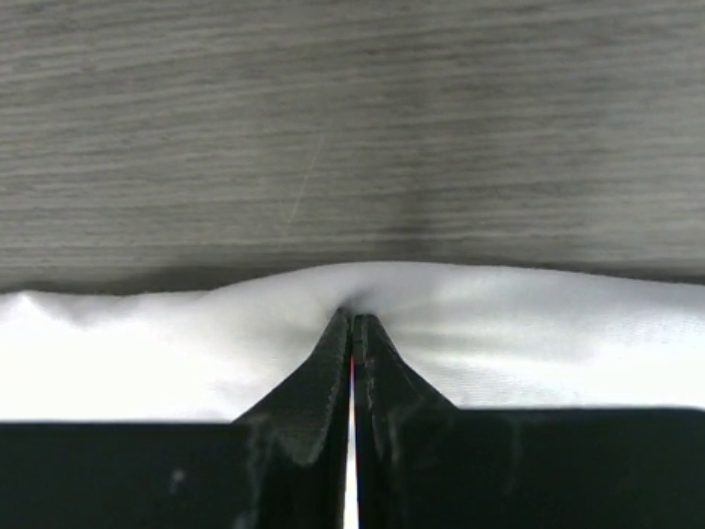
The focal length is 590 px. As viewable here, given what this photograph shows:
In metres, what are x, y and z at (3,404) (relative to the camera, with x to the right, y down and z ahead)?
(-0.112, 0.045, 0.192)

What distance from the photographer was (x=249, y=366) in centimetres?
16.1

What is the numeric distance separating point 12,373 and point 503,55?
0.551 ft

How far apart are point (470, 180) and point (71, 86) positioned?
9.2 centimetres

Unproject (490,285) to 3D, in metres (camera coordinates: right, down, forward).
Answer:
(0.032, 0.005, 0.135)

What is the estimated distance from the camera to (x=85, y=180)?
0.483ft

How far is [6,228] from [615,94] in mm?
154

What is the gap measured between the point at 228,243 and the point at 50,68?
0.056m

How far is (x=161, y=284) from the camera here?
0.160 m

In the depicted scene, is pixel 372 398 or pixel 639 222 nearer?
pixel 372 398

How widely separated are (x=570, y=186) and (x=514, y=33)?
33 mm

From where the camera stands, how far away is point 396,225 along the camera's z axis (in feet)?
0.442

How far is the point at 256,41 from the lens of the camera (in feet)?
0.393

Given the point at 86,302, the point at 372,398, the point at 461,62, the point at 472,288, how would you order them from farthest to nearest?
the point at 86,302 > the point at 472,288 > the point at 461,62 > the point at 372,398

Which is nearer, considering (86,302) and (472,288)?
(472,288)

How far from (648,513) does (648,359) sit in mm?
115

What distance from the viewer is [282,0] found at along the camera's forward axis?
0.114 metres

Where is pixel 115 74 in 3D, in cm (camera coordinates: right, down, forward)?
(-5.2, -4.2, 13.0)

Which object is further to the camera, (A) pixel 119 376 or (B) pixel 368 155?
(A) pixel 119 376

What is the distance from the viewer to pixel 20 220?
159mm

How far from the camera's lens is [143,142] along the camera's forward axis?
0.138 m

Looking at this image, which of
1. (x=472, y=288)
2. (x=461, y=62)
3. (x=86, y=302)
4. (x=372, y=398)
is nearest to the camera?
(x=372, y=398)

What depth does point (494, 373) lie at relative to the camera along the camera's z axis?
144 mm
